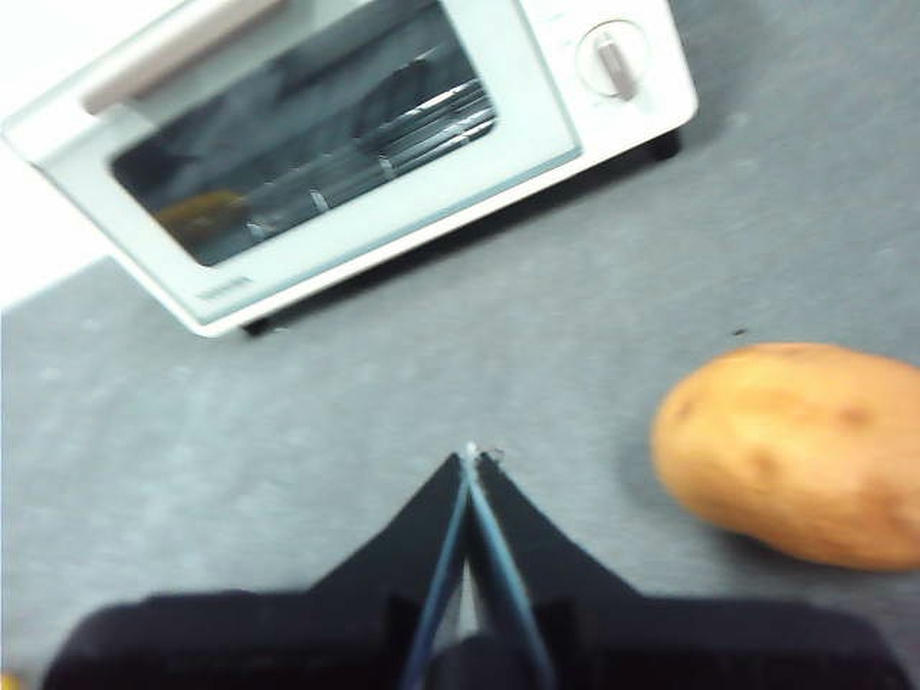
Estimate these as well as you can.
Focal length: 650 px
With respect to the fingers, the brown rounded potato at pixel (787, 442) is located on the right.
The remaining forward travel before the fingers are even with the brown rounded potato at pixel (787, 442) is 1.5in.
